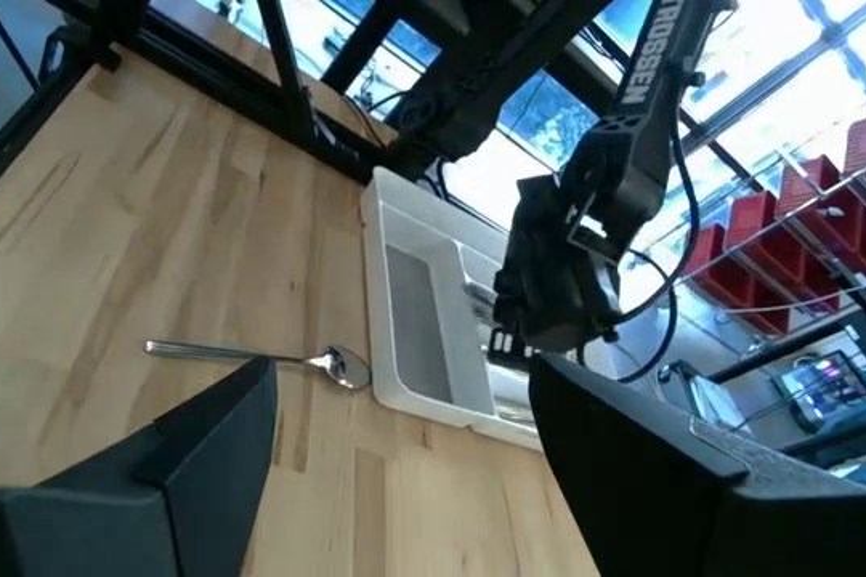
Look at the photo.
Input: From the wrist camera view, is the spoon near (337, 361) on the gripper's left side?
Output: Yes
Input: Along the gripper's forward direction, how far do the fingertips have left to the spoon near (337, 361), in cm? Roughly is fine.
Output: 32 centimetres
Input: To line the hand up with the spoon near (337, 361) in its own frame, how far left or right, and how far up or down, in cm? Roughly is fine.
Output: Left: 3 centimetres; down: 17 centimetres
